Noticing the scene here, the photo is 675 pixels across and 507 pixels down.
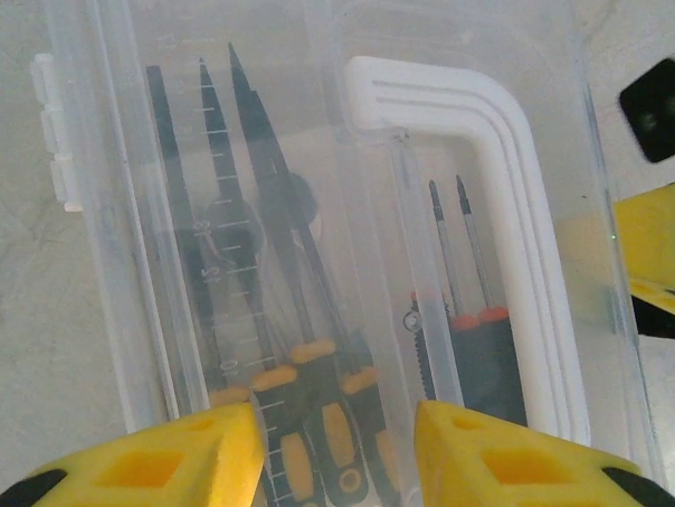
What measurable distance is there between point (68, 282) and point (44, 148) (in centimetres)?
6.0

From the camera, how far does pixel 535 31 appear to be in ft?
0.902

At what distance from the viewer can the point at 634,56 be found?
12.15 inches

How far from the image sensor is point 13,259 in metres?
0.184

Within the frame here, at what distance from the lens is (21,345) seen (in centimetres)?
18.3

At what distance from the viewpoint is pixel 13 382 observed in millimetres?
181

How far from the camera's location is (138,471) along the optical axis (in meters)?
0.070

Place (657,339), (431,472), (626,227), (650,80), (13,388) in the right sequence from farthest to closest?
(657,339) > (650,80) > (13,388) > (626,227) > (431,472)

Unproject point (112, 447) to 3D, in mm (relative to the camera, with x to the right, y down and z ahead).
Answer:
(-36, 31, 69)

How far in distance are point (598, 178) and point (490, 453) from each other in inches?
10.86

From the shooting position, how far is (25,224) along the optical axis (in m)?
0.186

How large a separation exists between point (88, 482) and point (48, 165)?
0.577 feet

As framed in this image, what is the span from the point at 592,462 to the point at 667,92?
8.34 inches

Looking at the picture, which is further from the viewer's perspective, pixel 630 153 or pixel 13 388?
pixel 630 153

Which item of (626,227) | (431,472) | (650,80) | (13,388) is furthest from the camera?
(650,80)

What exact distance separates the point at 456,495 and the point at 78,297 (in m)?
0.183

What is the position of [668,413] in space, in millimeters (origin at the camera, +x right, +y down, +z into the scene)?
(225, 109, 299)

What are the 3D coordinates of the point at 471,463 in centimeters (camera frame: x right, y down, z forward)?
(2.0, 3.1, 6.5)

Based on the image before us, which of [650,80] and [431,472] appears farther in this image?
[650,80]

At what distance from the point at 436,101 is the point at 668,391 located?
31.5cm

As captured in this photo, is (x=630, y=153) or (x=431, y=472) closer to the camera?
(x=431, y=472)

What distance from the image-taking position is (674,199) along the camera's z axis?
5.35 inches

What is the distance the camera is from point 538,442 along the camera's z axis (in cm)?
7.1
